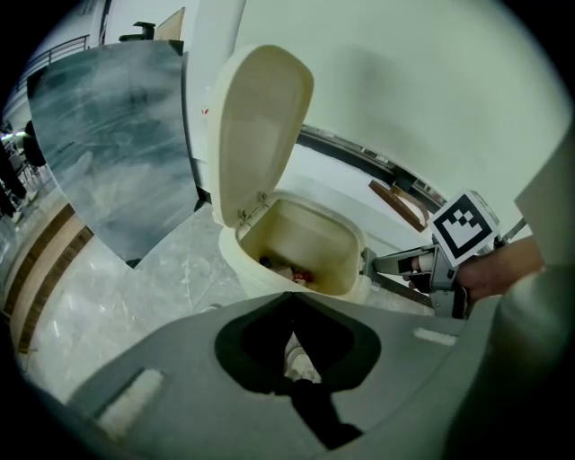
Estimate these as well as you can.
Input: Compared with the spot at x=391, y=136, is the spot at x=260, y=221 farther from the camera?
A. Yes
B. No
Output: B
Input: How far is the spot at x=210, y=220 to the spot at x=361, y=288?
A. 1.565 metres
B. 1.080 metres
C. 2.266 metres
D. 0.746 metres
Output: D
Input: How far away from the viewer does the spot at x=210, y=220 sit?
A. 0.399 metres
B. 0.680 metres
Output: B
Input: How far apart, point to point, are the spot at x=260, y=221 and the spot at x=206, y=260?
A. 0.443 metres
B. 0.203 metres
C. 0.093 metres
Output: A
Input: Let me check the distance from the spot at x=207, y=212 to the spot at x=391, y=136.
A. 0.339 metres
B. 0.567 metres
C. 0.946 metres
D. 0.203 metres
Output: C
Input: Judging by depth only, is the spot at x=289, y=216 nearer to the viewer than the spot at x=206, y=260?
A. No
B. Yes
Output: B
Input: How far away does the spot at x=207, y=212 sit from the point where this was shot?
A. 1.927 metres
B. 0.432 metres
C. 0.712 metres
D. 1.171 metres
Output: C
